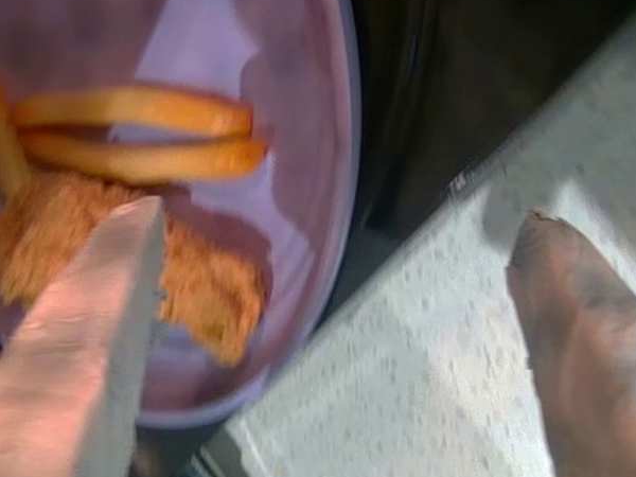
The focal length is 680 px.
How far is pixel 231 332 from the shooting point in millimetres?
162

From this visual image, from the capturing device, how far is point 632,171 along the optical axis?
16.7cm

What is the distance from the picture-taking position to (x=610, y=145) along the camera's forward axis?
6.59 inches

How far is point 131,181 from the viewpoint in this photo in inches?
6.90

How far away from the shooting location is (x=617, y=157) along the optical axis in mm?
167

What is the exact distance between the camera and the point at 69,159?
178 millimetres
